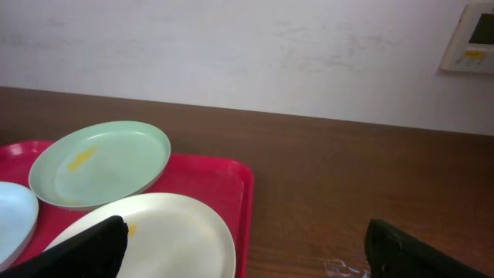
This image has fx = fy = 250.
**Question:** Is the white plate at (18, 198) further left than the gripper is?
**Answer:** yes

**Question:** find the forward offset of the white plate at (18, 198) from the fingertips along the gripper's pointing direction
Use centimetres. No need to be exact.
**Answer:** 18 centimetres

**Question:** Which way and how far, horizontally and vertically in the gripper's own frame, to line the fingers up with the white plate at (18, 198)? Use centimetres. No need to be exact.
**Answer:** left by 29 centimetres and down by 13 centimetres

